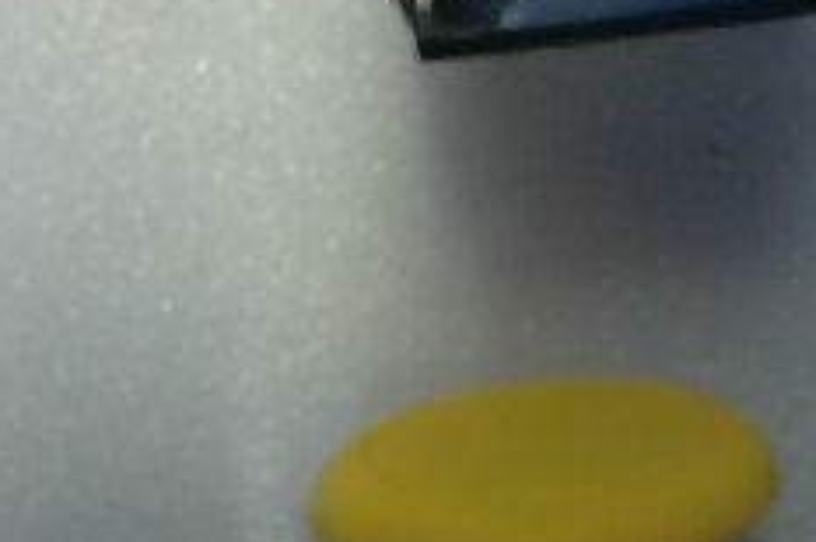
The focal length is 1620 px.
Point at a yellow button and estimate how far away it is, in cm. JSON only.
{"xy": [551, 487], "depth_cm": 13.6}
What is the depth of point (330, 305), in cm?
15.4
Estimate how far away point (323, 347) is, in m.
0.155
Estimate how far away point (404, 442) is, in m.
0.149
